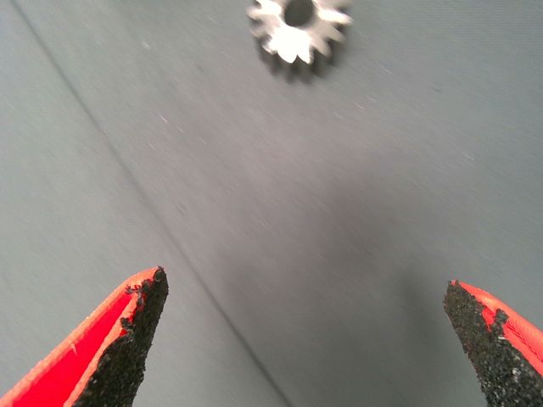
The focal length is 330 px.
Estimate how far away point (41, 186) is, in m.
0.164
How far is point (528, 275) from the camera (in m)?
0.153
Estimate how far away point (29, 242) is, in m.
0.164
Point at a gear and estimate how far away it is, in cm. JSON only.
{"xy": [283, 38], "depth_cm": 13.6}
